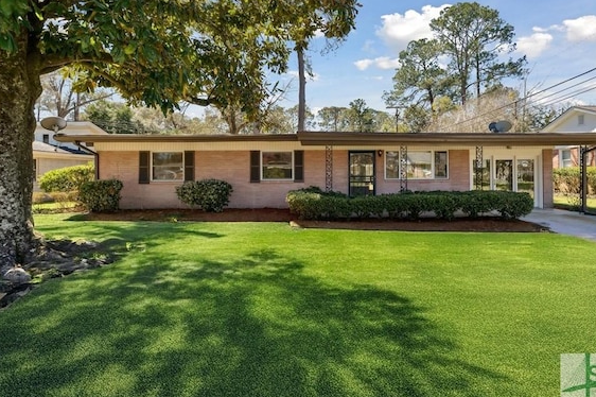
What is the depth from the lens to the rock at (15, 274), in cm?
445.3
